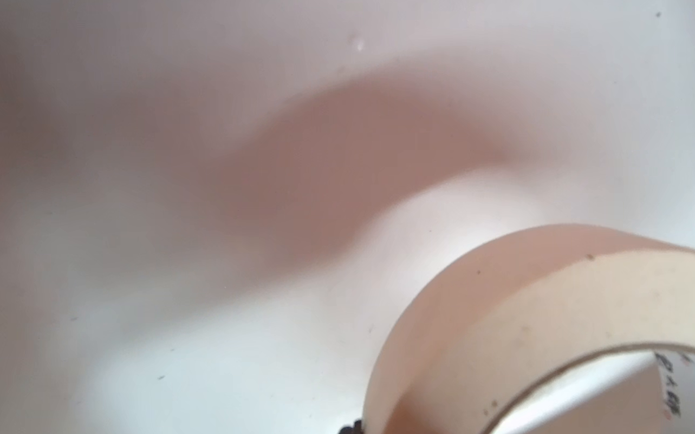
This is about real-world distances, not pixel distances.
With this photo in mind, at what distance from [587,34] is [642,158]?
0.171 feet

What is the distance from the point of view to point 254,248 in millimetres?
147

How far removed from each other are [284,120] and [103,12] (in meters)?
0.067

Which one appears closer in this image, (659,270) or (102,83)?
(659,270)

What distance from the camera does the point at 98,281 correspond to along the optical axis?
149 mm

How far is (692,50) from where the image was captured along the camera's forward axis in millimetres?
130

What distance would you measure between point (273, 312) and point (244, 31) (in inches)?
3.87

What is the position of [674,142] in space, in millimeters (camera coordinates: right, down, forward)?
(135, -29, 133)

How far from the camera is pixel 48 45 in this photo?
0.143m

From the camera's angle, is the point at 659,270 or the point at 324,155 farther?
the point at 324,155

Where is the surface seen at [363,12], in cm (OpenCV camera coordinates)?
(0.7, -7.0, 13.8)

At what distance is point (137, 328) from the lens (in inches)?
5.92

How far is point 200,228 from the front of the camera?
14.7 centimetres

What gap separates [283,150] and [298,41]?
0.120 feet

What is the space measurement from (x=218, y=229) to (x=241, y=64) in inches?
2.25

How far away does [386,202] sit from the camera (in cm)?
14.4

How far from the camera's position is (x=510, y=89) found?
13.7cm

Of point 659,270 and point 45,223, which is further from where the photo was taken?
point 45,223

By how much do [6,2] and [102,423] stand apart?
142 mm

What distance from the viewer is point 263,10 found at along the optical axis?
5.50 inches

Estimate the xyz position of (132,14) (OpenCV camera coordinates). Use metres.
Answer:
(-0.072, -0.065, 0.142)
